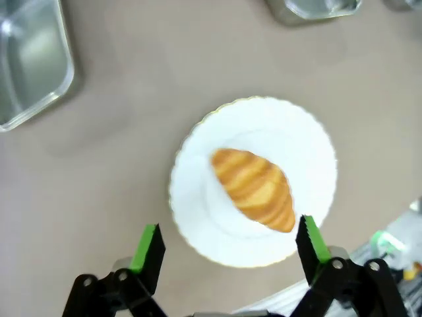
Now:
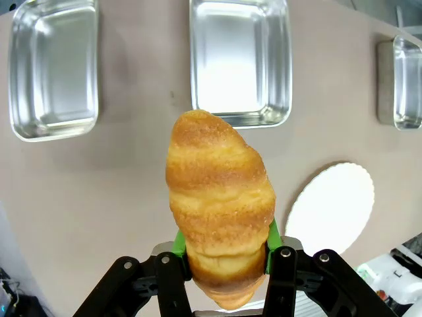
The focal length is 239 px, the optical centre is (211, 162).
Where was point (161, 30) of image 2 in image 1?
out of view
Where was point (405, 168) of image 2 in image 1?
[377, 83]
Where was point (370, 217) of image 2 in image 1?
[346, 172]
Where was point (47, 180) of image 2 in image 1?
out of view
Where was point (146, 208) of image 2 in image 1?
[21, 229]
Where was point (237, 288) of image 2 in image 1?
moved
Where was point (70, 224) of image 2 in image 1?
out of view
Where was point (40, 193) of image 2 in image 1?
out of view
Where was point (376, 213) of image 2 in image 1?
[354, 164]
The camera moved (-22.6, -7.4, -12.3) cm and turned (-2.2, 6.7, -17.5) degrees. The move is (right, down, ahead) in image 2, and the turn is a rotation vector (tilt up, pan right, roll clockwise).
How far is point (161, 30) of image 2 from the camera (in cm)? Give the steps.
In image 1: out of view, so can't triangulate
Depth by eye ~ 28.4 cm
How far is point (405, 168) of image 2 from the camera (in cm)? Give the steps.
In image 1: (377, 83)
Lens distortion: too large to triangulate
Depth by eye ~ 45.9 cm
